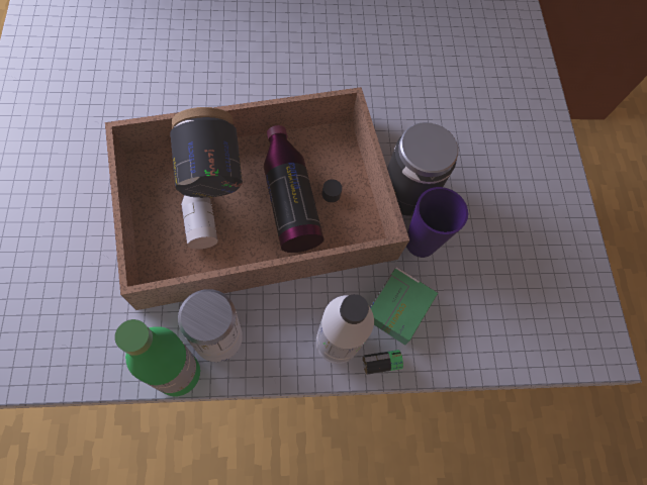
Operator: Which is nearer in depth, the can at (x=210, y=324) or the battery at (x=382, y=362)? Tell me briefly.
Robot: The can is the nearer one.
Operator: What's the depth to the jar at (x=205, y=153) in cm? Tell me briefly.
Robot: 66.4 centimetres from the camera.
Operator: Depth to the bottle at (x=199, y=222), please. (in cm) Tell me briefly.
Robot: Estimated at 72.1 centimetres.
Operator: Report the depth value at pixel (x=338, y=99). (in cm) Tell me briefly.
Robot: It's 79.7 centimetres away.
Operator: Let me know the depth of pixel (x=341, y=251). (in cm) Tell me briefly.
Robot: It's about 69.0 centimetres away.
Operator: Does the gap between the lens and pixel (x=43, y=57) exceed 70 centimetres? Reply YES or NO.
Robot: YES
Operator: Which object lies further away from the lens, pixel (x=184, y=318) or pixel (x=615, y=56)? Tell me briefly.
Robot: That's pixel (x=615, y=56).
